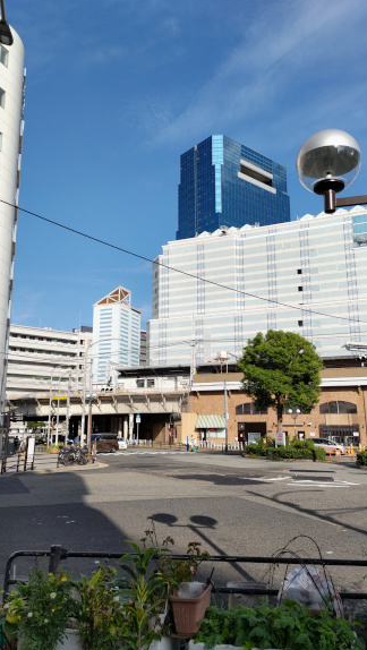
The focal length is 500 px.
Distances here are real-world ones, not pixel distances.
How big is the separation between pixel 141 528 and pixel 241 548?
268cm

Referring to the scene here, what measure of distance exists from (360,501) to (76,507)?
816 centimetres

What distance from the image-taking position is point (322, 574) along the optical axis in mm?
4541

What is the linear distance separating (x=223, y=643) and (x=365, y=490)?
14964 millimetres

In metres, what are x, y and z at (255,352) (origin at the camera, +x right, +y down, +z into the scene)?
(5.92, 2.29, 41.26)

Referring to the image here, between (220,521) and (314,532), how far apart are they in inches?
88.9

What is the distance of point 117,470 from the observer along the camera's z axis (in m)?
26.6

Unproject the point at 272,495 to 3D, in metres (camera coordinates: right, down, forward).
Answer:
(2.82, 5.41, 15.95)

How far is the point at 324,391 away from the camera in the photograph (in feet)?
200

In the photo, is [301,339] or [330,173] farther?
[301,339]

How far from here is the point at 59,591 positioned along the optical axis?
3.85m

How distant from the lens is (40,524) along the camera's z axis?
37.5 feet

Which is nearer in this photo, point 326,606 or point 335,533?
point 326,606

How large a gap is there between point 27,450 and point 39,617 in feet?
84.5

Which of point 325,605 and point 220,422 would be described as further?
point 220,422

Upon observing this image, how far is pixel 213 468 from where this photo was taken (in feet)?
89.6

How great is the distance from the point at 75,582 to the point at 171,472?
20.9 meters

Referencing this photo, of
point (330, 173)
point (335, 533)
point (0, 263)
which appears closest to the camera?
point (330, 173)

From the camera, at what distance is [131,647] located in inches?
143

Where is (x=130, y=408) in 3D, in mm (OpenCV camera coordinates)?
(-7904, 12516, 75367)

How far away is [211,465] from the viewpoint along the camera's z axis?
95.3 ft

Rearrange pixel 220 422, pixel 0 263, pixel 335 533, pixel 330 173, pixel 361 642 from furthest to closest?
1. pixel 220 422
2. pixel 0 263
3. pixel 335 533
4. pixel 330 173
5. pixel 361 642

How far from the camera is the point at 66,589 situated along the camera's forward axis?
3.89m
